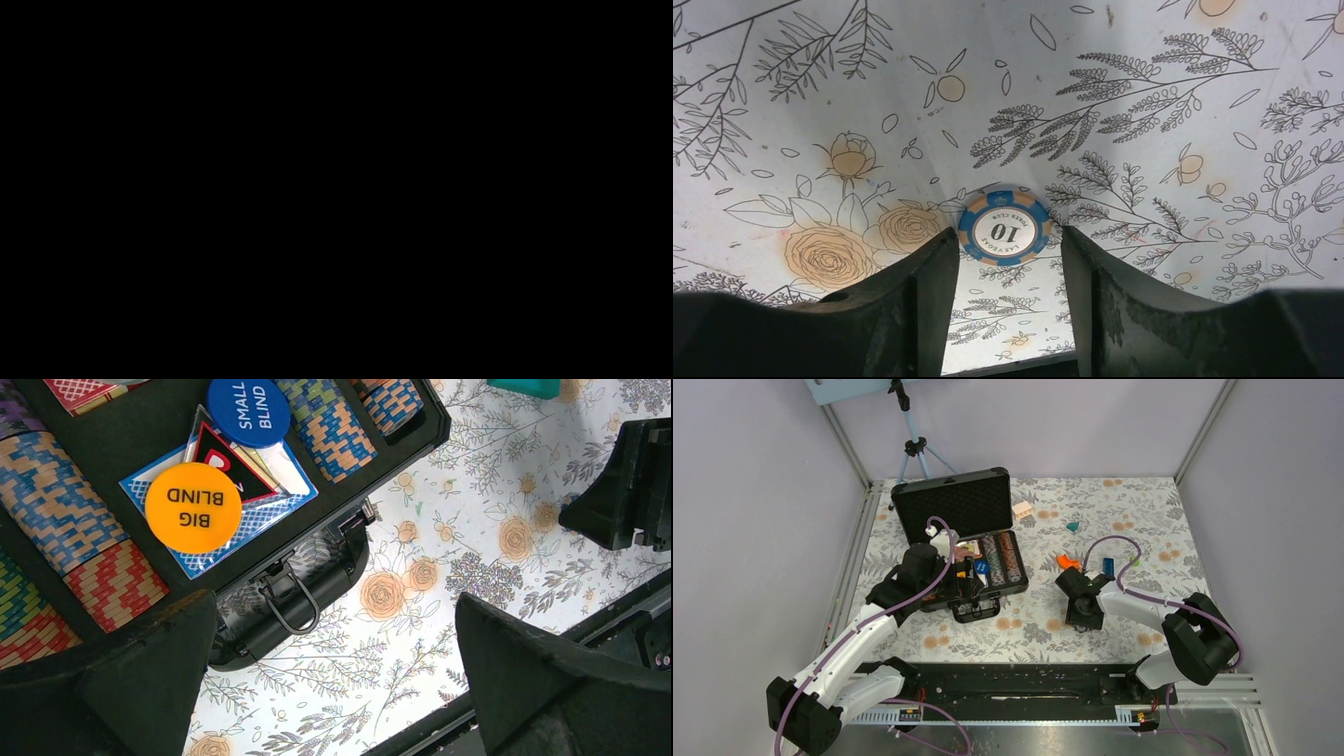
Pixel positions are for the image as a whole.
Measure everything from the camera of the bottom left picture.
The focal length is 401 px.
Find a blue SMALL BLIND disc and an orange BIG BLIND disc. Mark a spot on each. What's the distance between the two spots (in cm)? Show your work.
Blue SMALL BLIND disc: at (248, 407), depth: about 22.4 cm
Orange BIG BLIND disc: at (193, 507), depth: about 21.0 cm
Offset in the image plane: about 6.3 cm
Depth offset = 22.4 - 21.0 = 1.4 cm
Distance = sqrt(offset in the image plane^2 + depth offset^2) = sqrt(6.3^2 + 1.4^2) = 6.5 cm
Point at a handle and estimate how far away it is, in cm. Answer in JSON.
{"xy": [291, 601], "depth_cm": 28.2}
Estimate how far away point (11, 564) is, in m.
0.20
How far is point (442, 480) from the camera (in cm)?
35.0
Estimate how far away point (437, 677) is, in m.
0.35
